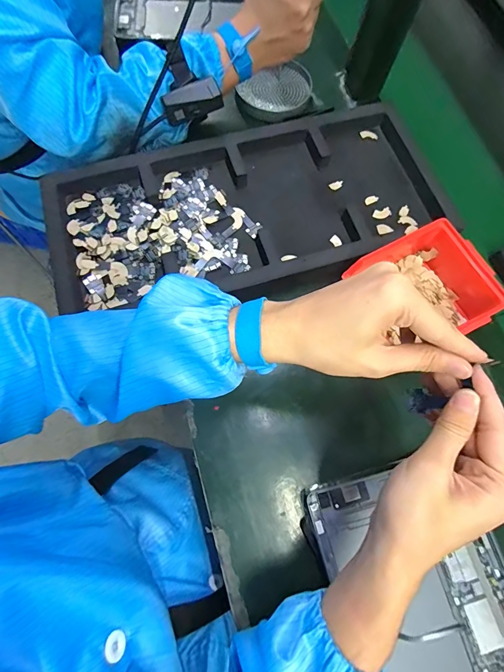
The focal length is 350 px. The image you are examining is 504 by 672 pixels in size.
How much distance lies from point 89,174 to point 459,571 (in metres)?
0.59

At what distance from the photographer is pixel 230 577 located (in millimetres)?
331

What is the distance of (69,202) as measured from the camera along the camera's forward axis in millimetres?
435

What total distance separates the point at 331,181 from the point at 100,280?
1.056 feet

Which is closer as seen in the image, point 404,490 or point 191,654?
point 404,490

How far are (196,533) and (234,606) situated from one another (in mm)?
139

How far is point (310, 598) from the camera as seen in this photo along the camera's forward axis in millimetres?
273

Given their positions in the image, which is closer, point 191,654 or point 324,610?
point 324,610

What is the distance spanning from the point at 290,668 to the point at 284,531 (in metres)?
0.12

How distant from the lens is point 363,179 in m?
0.47

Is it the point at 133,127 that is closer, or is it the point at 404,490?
the point at 404,490

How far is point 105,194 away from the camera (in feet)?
1.47

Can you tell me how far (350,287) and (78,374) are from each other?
0.727 ft

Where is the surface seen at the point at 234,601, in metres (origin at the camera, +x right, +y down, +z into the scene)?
(-0.017, 0.247, 0.323)

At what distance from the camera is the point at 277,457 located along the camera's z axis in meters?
0.37

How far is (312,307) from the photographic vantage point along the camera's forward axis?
0.784 feet

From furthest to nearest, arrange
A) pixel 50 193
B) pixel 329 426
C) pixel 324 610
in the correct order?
1. pixel 50 193
2. pixel 329 426
3. pixel 324 610

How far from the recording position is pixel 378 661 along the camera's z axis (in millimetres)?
230

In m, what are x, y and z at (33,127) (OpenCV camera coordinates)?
(-0.259, -0.247, 0.412)

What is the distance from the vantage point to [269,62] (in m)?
0.45

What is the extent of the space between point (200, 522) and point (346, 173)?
0.51 m

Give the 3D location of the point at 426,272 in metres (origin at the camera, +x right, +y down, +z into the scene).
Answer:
(0.217, -0.080, 0.433)

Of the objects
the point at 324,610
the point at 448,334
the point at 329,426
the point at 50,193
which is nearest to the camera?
the point at 448,334
